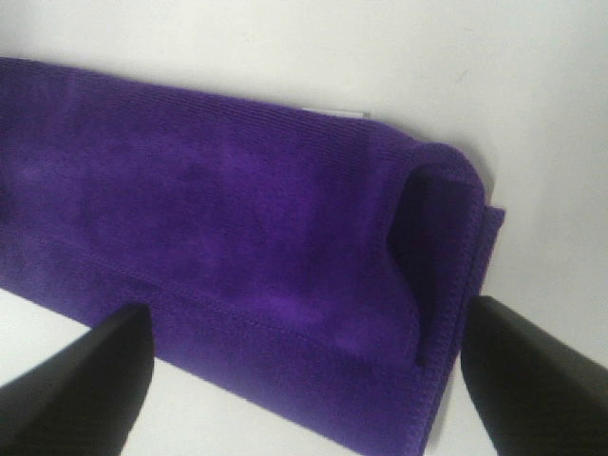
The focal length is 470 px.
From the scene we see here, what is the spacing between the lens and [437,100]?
16.4cm

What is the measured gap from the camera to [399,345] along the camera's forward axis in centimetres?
17.0

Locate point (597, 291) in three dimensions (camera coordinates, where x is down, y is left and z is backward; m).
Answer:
(0.025, -0.093, -0.153)

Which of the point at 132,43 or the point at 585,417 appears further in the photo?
the point at 132,43

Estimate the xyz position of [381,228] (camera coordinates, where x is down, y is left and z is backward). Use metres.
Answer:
(0.006, -0.027, -0.167)

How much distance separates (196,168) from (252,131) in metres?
0.030

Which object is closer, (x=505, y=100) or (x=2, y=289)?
(x=505, y=100)

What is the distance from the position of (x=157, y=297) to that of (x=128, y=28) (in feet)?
0.387

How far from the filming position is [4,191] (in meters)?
0.236

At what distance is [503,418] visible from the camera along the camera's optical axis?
3.95 inches

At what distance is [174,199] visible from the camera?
0.665 ft

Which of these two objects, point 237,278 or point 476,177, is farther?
point 237,278

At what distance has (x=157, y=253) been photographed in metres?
0.208

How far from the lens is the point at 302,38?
0.589ft

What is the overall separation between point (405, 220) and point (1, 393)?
12.7cm

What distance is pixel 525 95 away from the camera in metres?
0.154

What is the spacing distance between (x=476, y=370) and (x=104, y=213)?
0.172 metres

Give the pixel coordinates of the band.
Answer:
(219,218)
